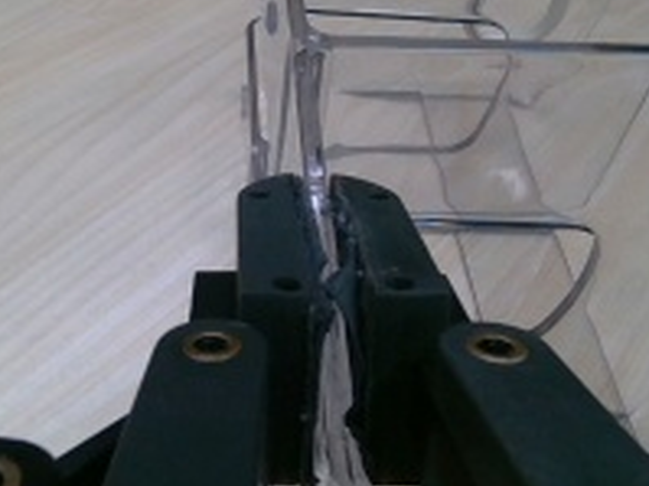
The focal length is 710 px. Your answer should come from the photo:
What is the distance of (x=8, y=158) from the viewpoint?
277mm

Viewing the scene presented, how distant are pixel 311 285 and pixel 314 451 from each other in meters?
0.020

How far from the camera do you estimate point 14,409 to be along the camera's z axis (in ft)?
0.701

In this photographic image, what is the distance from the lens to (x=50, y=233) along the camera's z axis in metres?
0.257

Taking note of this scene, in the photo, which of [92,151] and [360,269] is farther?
[92,151]

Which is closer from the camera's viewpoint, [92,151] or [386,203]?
[386,203]

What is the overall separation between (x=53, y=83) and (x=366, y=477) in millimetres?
279

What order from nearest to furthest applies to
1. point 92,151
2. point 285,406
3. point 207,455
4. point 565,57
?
1. point 207,455
2. point 285,406
3. point 565,57
4. point 92,151

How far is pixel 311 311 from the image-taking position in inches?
3.18

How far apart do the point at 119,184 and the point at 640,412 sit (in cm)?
20.5

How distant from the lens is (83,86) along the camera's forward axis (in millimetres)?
311

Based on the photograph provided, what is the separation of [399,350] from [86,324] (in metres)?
0.181

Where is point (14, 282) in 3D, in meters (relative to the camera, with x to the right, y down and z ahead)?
(-0.110, 0.014, 0.242)

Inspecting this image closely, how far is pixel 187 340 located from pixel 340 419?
2.2 cm

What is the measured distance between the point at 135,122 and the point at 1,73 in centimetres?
7.0

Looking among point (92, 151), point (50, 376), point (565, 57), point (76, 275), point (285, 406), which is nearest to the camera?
point (285, 406)

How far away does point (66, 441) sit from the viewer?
0.210 m

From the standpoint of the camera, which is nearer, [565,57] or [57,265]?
[565,57]

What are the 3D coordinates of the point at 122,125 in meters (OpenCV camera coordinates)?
(-0.088, -0.051, 0.299)

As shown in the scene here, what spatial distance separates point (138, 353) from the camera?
9.17 inches

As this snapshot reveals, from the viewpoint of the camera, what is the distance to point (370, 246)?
0.088 meters

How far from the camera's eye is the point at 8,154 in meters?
0.278

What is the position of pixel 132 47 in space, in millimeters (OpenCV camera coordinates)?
(-94, -95, 333)
